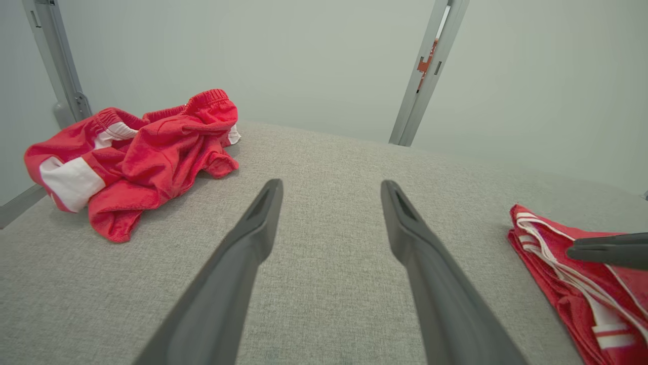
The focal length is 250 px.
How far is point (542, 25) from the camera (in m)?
0.592
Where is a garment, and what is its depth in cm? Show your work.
Pixel: (122, 161)
Endpoints: (56, 205), (236, 110)
Span in pixels = sqrt((236 - 56)^2 + (205 - 110)^2) = 204 px
Physical span: about 20.4 cm
Distance from the camera = focal length * physical span / span in pixels = 250 * 20.4 / 204 = 25.0 cm
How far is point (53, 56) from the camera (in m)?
0.639
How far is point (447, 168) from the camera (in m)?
0.414
